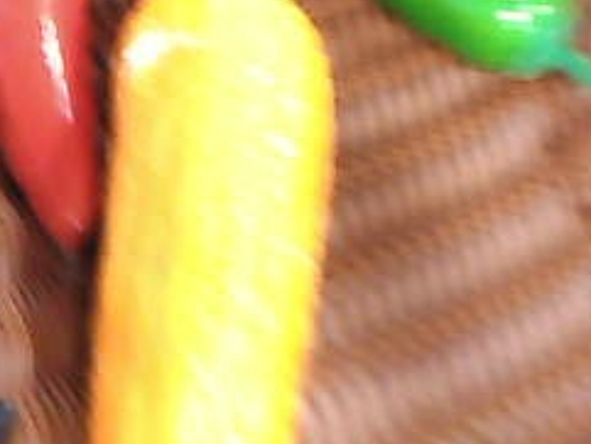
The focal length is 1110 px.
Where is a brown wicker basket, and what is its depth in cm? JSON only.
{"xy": [550, 248], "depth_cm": 28.3}
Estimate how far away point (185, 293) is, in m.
0.219
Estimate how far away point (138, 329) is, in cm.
22.0
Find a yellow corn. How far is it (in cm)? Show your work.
Position in the image: (224, 101)
Endpoints: (96, 317), (311, 332)
Span in pixels = sqrt((311 - 96)**2 + (332 - 317)**2) = 216 px
Real span ~ 4.4 cm
Distance from the camera = focal length * real span / span in pixels = 1110 * 4.4 / 216 = 22.6 cm
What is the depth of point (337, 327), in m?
0.270
